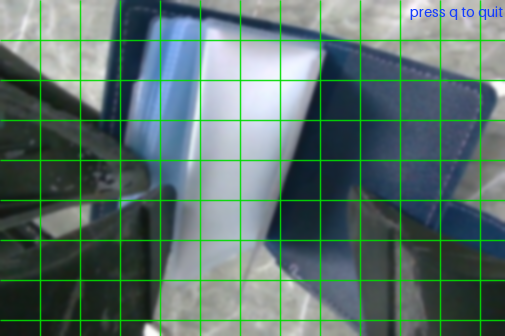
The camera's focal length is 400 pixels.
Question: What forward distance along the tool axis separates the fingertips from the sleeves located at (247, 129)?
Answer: about 10 mm

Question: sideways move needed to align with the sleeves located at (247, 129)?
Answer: 4 mm left

